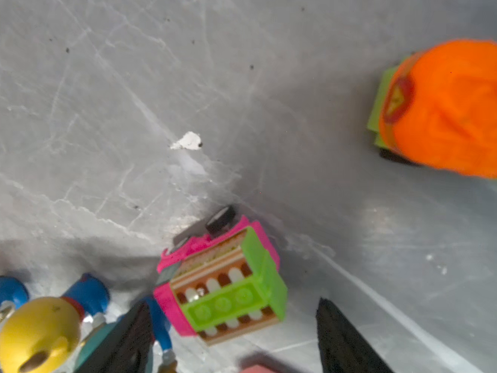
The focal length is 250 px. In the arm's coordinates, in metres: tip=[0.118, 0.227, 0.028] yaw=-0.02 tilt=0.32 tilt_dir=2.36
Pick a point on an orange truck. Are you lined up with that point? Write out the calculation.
Orange truck: pixel (486, 109)
Spot straight below the gripper: (235, 315)
Offset right in the picture ≈ 0.055 m
Offset up in the picture ≈ 0.072 m
Picture right, in the arm's axes = (cos(yaw), sin(yaw)) = (cos(-0.02), sin(-0.02)) = (1.000, -0.020)
Picture up, in the arm's axes = (-sin(yaw), cos(yaw)) = (0.020, 1.000)
Move = offset right × picture right + offset up × picture up = 0.055 × (1.000, -0.020) + 0.072 × (0.020, 1.000) = (0.056, 0.071) m
Target = tip + move = (0.118, 0.227) + (0.056, 0.071) = (0.174, 0.298) m
Length of the move = √(0.056² + 0.071²) = 0.090 m
Lined up (within 0.02 m)? 0.090 ≥ 0.02, so no
